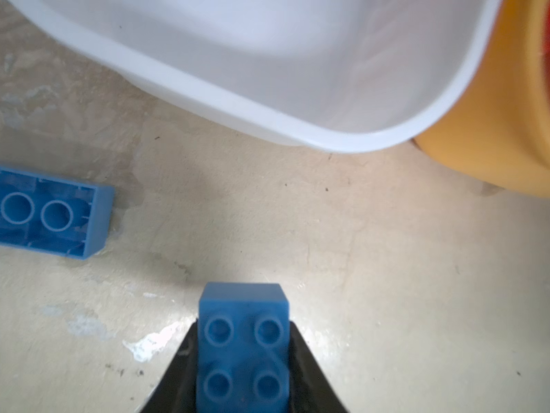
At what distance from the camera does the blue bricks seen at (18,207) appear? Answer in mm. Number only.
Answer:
86
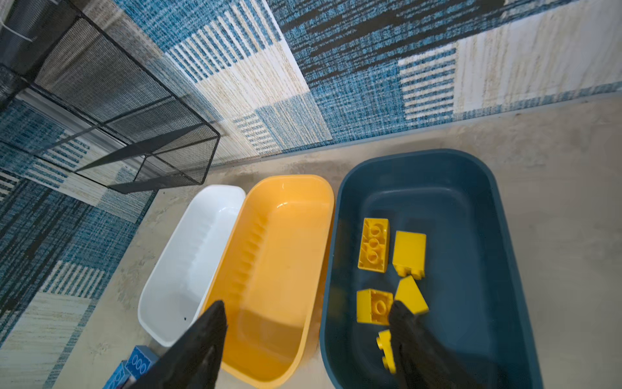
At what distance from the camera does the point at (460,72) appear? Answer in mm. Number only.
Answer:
302
